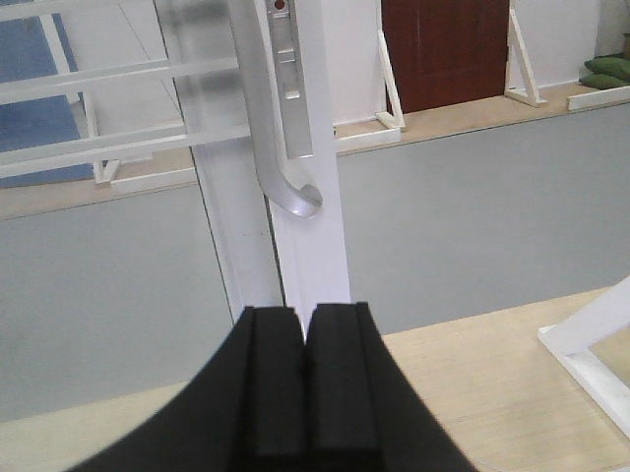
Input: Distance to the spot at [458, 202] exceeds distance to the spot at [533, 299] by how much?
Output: 0.61 meters
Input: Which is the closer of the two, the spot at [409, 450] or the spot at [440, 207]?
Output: the spot at [409, 450]
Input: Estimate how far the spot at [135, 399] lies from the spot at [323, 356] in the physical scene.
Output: 1.40 meters
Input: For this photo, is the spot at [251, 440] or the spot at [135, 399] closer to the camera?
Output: the spot at [251, 440]
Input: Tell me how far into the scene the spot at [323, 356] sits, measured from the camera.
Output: 0.09 meters
